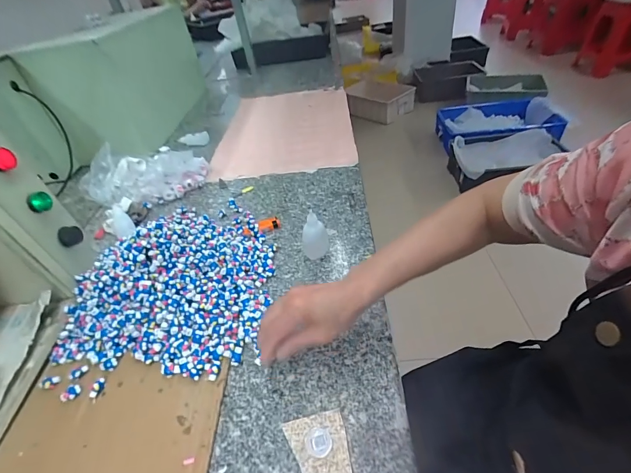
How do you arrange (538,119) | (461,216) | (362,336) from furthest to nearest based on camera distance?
(538,119) > (362,336) > (461,216)

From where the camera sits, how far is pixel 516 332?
0.579m

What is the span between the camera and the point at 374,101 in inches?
100.93

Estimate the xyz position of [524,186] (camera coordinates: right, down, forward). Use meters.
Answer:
(0.202, -0.048, 0.319)

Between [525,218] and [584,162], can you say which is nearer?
[584,162]

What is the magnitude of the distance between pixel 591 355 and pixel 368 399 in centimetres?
21.7

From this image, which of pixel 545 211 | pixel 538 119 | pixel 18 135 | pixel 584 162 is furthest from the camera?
pixel 538 119

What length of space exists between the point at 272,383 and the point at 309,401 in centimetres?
5.2

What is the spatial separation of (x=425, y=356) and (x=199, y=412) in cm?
41.5

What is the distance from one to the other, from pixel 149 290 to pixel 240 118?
0.806m

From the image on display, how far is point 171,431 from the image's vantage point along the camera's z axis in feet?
1.192

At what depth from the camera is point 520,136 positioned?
1.809 metres

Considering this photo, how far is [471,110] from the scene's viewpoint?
2.136 m

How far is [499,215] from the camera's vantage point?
38.6 cm

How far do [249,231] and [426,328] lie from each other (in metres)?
0.375

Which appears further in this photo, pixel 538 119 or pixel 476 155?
pixel 538 119

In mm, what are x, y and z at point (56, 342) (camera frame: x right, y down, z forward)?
(-360, 148, 459)

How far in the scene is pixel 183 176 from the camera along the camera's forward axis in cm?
75.8

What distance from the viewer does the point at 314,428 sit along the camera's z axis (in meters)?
0.347

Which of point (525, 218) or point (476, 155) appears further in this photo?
point (476, 155)

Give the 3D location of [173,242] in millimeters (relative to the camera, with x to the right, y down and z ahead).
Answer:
(-217, 8, 505)

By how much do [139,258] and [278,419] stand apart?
28.9 cm

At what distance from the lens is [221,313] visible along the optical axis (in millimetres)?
461
